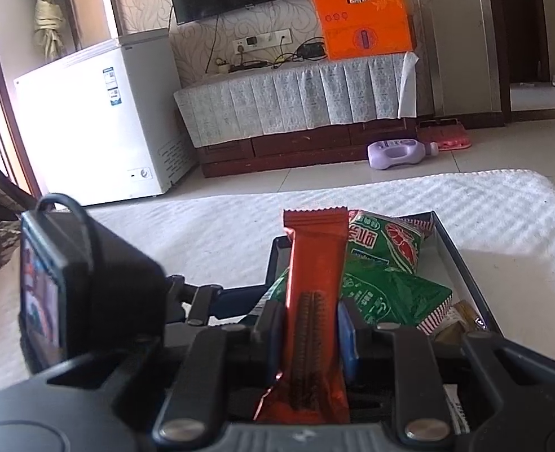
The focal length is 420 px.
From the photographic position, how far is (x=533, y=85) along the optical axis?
2766 mm

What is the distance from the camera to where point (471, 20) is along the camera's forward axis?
188.0 centimetres

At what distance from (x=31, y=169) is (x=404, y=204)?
253.3cm

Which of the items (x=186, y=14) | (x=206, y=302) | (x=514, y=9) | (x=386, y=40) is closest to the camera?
(x=206, y=302)

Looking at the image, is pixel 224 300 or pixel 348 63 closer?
pixel 224 300

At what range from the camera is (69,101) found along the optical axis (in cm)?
200.5

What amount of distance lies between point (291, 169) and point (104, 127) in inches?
40.51

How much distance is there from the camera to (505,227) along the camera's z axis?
1.379 ft

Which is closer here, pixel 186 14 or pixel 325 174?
pixel 325 174

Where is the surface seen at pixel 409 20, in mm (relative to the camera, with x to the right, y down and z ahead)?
(614, -970, 1729)

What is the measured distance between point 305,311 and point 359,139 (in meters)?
1.960

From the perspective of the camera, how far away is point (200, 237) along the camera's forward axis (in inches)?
23.09

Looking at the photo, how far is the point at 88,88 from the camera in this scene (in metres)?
1.942

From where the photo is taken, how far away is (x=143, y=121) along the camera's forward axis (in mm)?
2007

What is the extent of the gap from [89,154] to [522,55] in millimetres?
3402

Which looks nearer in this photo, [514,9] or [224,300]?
[224,300]

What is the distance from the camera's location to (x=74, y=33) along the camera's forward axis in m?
2.424

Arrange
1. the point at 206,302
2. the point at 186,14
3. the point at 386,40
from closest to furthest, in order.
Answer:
the point at 206,302, the point at 386,40, the point at 186,14

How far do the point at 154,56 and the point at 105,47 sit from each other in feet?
1.124

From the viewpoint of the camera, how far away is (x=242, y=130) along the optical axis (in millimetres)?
2114

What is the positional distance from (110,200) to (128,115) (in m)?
0.549

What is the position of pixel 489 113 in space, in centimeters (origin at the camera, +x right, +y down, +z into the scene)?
(120.0, -63.1, 208.9)

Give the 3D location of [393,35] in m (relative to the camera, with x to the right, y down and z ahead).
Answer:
(0.512, -0.855, 1.685)
